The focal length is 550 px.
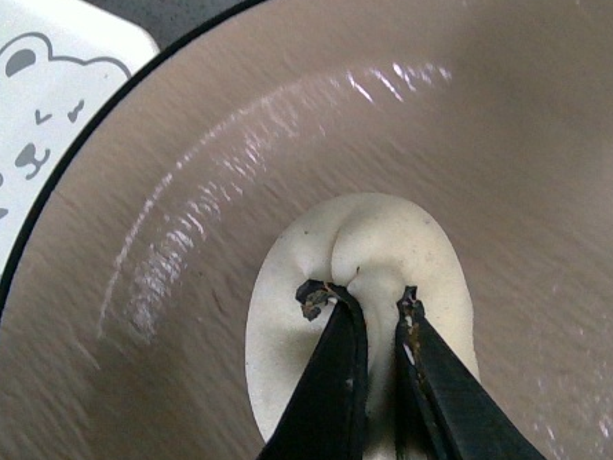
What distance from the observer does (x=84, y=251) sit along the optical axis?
6.72 inches

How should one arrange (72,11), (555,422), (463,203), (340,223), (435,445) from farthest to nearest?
(72,11) > (463,203) > (555,422) > (340,223) > (435,445)

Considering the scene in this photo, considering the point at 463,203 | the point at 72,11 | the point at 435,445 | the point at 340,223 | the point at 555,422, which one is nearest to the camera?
the point at 435,445

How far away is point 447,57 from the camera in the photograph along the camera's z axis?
6.43 inches

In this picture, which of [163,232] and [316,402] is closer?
[316,402]

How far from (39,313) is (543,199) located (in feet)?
0.49

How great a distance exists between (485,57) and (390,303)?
0.331ft

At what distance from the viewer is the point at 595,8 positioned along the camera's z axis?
0.456 feet

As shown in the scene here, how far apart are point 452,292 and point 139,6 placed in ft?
0.74

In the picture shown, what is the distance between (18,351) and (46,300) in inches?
0.62

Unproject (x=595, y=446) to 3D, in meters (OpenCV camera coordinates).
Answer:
(0.070, 0.053, 0.134)

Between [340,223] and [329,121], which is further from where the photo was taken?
[329,121]

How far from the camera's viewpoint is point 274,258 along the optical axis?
10.9 centimetres

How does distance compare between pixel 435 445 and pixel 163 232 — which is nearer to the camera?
pixel 435 445

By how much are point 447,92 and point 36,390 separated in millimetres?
148

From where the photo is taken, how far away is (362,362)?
0.08 m

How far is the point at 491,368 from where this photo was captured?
14.6cm

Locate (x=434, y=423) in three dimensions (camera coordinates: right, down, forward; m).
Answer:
(0.016, 0.024, 0.069)

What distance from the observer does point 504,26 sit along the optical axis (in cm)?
15.2

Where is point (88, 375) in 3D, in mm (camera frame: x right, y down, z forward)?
(-63, 42, 163)

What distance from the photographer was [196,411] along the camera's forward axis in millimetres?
164

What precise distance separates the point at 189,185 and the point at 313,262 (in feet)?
0.29

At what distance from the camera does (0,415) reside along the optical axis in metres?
0.15
